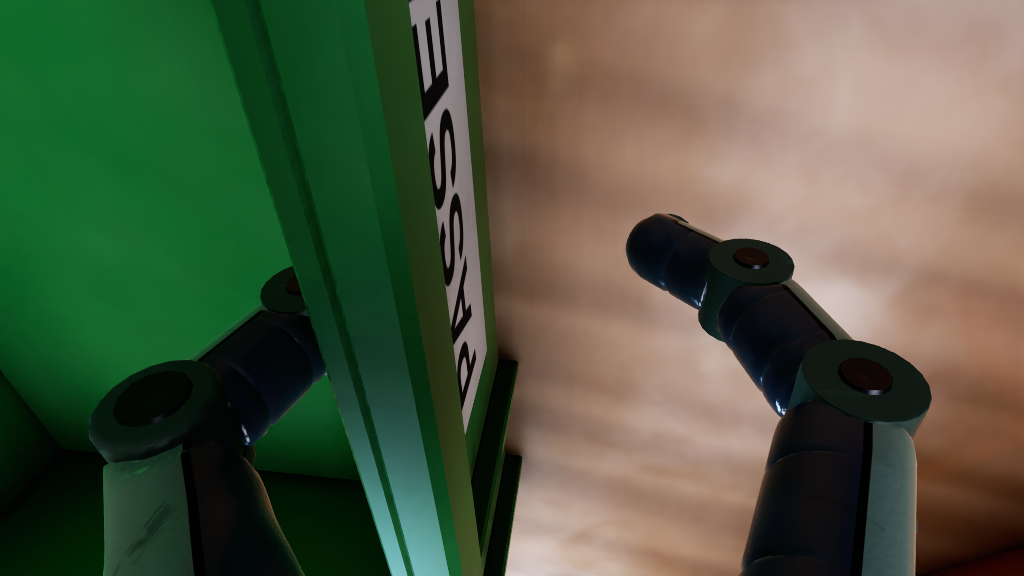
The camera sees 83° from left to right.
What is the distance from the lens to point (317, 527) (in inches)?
7.99

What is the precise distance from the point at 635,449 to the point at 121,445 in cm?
16.0

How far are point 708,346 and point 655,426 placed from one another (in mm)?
36

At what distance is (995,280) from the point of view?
0.447 ft

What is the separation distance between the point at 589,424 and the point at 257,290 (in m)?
0.108

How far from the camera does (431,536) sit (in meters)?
0.086

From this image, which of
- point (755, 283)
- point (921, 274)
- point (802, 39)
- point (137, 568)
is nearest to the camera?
point (137, 568)

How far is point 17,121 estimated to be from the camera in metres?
0.143

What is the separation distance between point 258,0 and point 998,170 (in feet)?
0.468

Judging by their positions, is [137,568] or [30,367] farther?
[30,367]

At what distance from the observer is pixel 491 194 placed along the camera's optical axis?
5.56 inches

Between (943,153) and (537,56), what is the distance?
0.086 metres

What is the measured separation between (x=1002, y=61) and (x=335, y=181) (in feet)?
0.413

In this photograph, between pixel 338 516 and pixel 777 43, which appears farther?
pixel 338 516

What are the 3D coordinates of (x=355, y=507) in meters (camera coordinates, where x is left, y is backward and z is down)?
(0.056, -0.209, 0.078)

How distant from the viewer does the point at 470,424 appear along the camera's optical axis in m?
0.136

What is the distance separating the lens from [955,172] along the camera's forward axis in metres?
0.123

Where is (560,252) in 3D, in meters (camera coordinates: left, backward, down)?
(-0.012, -0.149, -0.009)

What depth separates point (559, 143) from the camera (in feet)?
0.430

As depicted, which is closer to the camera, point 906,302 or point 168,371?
point 168,371

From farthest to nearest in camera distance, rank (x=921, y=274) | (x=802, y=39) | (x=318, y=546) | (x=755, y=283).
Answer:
(x=318, y=546) > (x=921, y=274) > (x=802, y=39) > (x=755, y=283)

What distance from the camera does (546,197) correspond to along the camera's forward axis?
0.458 ft

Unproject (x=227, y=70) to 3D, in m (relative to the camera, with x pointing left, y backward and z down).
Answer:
(0.062, -0.128, -0.048)
